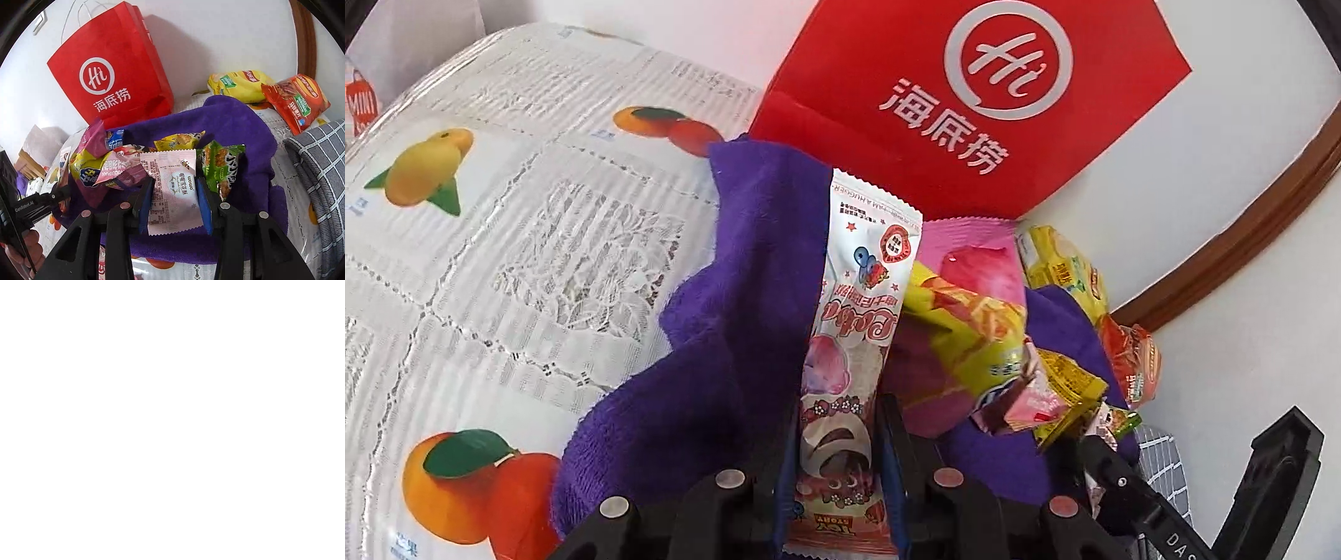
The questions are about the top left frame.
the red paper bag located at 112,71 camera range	7.9 in
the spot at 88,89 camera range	8.7 in
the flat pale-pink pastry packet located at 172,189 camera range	4.4 in
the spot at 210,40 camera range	9.8 in
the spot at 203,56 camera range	11.1 in
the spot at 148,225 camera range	3.9 in
